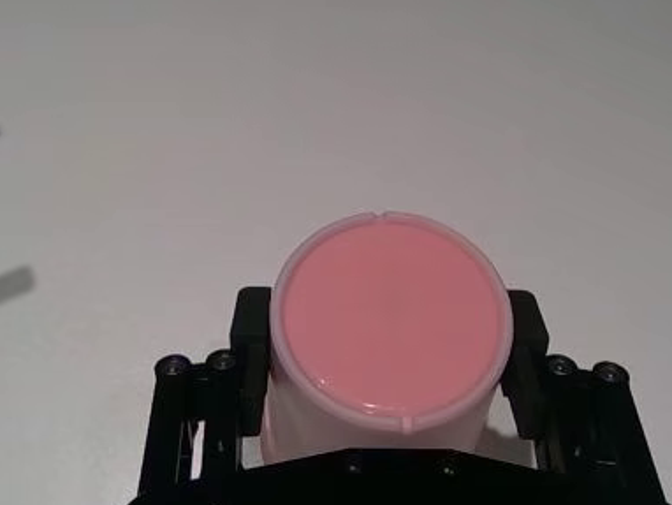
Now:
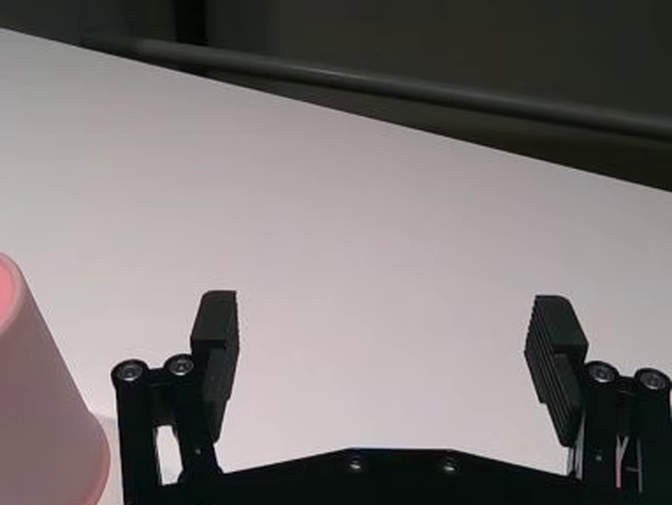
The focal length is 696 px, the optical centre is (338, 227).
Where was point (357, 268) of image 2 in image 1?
out of view
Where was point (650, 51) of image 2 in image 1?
out of view
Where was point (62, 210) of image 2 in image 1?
[372, 83]
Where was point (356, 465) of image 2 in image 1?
on the gripper
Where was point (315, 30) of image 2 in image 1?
out of view
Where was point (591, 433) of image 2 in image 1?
on the gripper
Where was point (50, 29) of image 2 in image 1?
out of view
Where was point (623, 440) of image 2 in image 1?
on the gripper
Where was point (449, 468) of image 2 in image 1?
on the gripper
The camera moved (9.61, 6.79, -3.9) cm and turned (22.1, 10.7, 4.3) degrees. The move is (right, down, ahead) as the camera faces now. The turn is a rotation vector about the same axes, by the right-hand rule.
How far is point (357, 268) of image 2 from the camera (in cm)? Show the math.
In image 1: out of view, so can't triangulate
Depth by eye ≈ 32.8 cm
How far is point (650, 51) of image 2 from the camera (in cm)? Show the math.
In image 1: out of view, so can't triangulate
Depth by eye ≈ 82.5 cm
